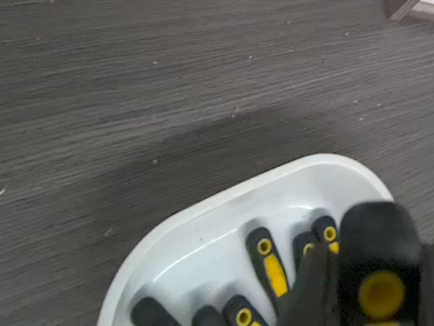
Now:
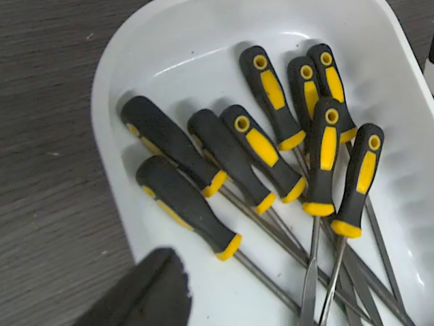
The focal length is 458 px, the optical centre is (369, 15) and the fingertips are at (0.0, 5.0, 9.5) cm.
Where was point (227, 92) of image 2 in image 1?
[235, 276]
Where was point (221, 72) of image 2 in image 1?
[229, 255]
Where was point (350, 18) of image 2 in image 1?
[350, 192]
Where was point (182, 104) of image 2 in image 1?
[192, 295]
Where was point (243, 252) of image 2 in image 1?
out of view
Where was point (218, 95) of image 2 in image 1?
[226, 279]
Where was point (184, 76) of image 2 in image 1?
[193, 265]
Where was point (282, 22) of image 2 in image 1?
[287, 197]
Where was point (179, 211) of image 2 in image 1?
out of view
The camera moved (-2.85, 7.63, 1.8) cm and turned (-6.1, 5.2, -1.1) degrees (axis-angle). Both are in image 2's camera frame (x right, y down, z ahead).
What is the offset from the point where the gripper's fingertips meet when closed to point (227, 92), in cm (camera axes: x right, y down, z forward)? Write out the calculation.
Same point in image 1: (235, 276)
Lens distortion: small, but non-square pixels can throw off triangulation
Depth ≈ 26.5 cm
Right of the camera ≈ -8.3 cm
Down from the camera ≈ 4.2 cm
From the fingertips = (right, down, depth) - fingertips = (-8.3, 4.2, 26.5) - (0.0, 5.0, 9.5) = (-8.3, -0.8, 17.0) cm
Would the fingertips close on that exact spot? no
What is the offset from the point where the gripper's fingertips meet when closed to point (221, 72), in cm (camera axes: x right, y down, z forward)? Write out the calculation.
Same point in image 1: (229, 255)
Lens distortion: small, but non-square pixels can throw off triangulation
Depth ≈ 26.7 cm
Right of the camera ≈ -8.7 cm
Down from the camera ≈ 3.1 cm
From the fingertips = (right, down, depth) - fingertips = (-8.7, 3.1, 26.7) - (0.0, 5.0, 9.5) = (-8.7, -1.9, 17.2) cm
Would the fingertips close on that exact spot? no
